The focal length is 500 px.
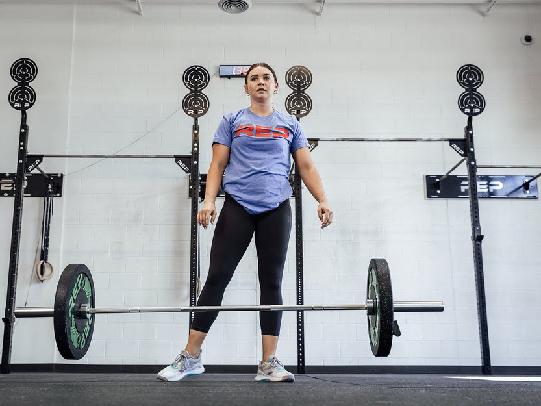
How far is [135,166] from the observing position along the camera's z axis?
4.01 meters

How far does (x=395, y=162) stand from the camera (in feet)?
13.5

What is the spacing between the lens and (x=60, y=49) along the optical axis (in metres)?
4.17

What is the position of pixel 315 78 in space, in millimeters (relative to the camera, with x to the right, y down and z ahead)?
(382, -1049, 4228)

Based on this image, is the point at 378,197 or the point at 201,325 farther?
the point at 378,197

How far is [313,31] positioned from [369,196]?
59.3 inches

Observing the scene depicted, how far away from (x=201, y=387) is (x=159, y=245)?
2400 mm

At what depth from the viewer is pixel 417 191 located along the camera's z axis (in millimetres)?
4069

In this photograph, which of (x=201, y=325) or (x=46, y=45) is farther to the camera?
(x=46, y=45)

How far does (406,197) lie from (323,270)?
0.90 meters

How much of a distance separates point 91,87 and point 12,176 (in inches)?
37.7

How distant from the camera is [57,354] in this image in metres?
3.70

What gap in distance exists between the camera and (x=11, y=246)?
3.30 metres

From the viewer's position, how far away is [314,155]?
4087 mm

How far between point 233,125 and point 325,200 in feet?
1.73

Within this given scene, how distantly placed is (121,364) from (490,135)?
11.3 ft

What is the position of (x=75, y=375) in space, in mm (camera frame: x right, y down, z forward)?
(-1061, 941, 2708)

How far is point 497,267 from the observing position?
13.1 feet

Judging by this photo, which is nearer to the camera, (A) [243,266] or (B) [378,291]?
(B) [378,291]

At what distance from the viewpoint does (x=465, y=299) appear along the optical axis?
3934mm

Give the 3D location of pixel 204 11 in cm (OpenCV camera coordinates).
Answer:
(-57, -165, 431)
